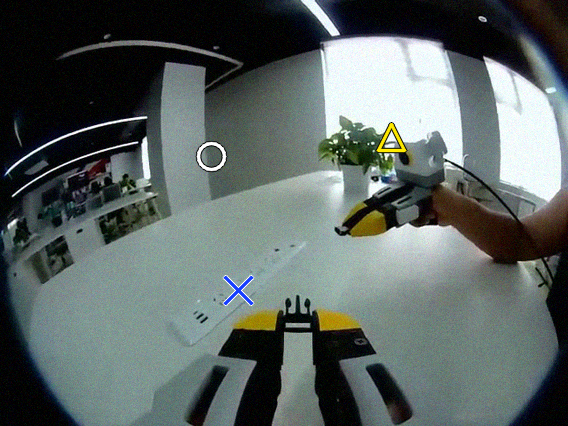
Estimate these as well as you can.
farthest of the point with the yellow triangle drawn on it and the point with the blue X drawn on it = the point with the yellow triangle drawn on it
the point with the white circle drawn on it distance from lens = 292.6 centimetres
